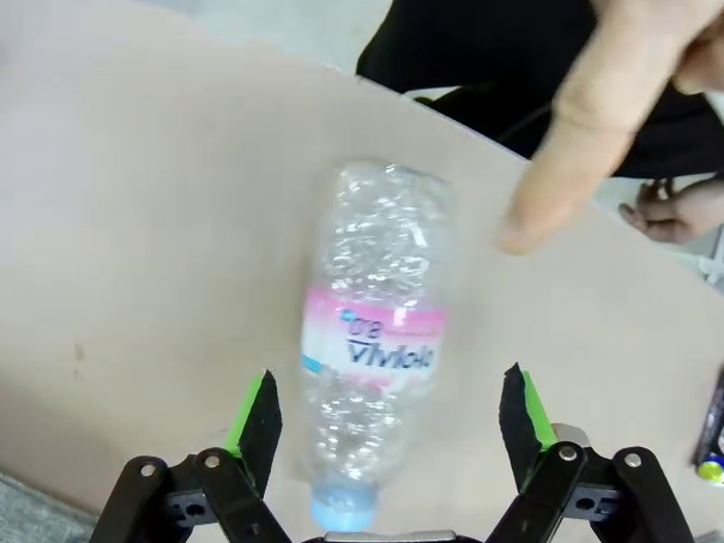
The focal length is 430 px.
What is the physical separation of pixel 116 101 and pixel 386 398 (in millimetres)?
179

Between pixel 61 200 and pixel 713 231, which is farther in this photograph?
pixel 713 231

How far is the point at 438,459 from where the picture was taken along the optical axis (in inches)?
9.19

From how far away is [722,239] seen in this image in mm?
1488

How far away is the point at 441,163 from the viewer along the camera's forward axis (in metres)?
0.209

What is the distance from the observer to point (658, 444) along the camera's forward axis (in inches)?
11.37

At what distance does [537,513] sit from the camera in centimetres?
7.5

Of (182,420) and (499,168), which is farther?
(499,168)

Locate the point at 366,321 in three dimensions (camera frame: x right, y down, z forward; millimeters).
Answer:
(2, 19, 163)

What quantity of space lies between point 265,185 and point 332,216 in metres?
0.038

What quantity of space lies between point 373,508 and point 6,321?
0.682ft

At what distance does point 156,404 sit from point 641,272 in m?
0.304

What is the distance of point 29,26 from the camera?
5.84 inches

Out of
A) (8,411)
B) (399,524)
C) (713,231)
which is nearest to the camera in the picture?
(8,411)

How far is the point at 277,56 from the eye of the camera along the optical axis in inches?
7.22

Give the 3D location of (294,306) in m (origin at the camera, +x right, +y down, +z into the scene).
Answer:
(-0.032, 0.016, 0.202)

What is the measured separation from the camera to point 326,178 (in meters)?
0.198

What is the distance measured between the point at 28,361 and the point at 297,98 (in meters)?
0.190

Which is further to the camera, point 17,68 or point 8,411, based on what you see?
point 8,411

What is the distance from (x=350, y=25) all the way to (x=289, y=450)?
107.3cm

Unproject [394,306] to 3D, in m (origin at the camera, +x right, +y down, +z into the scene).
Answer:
(0.013, 0.013, 0.165)

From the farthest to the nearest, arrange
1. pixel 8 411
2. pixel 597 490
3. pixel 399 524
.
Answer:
pixel 399 524 > pixel 8 411 > pixel 597 490

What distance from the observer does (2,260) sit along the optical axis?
164 millimetres
